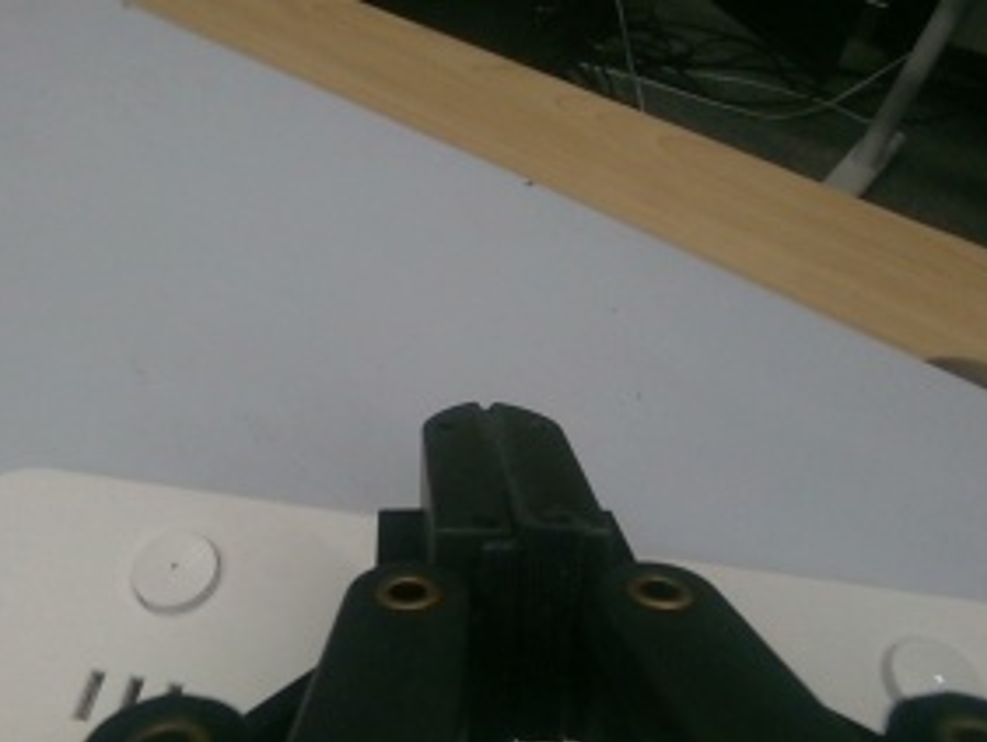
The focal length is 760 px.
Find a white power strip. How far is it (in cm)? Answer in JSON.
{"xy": [89, 589], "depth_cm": 12.8}
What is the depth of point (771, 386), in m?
0.20
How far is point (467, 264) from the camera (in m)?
0.23
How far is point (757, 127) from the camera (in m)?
1.55
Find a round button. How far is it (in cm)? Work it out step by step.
Pixel: (176, 565)
Edges: (134, 572), (218, 572)
Size in pixels = 218 - 134 = 84 px
True size ~ 1.4 cm
Depth = focal length * true size / size in pixels = 760 * 1.4 / 84 = 12.7 cm
